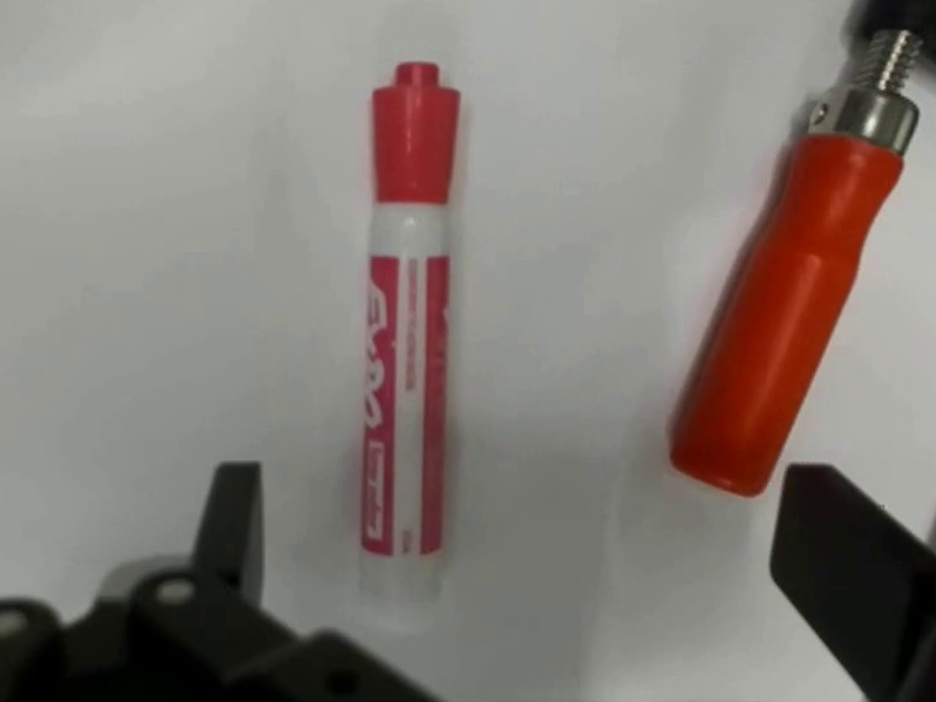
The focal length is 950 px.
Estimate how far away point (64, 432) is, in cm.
20.8
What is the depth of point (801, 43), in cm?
21.9
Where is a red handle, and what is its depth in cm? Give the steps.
Position in the image: (761, 363)
Endpoints: (709, 482), (856, 139)
Apparent span = sqrt((856 - 709)**2 + (482 - 139)**2) = 373 px
True span ~ 8.1 cm
Distance = focal length * true span / apparent span = 950 * 8.1 / 373 = 20.6 cm
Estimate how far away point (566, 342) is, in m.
0.223
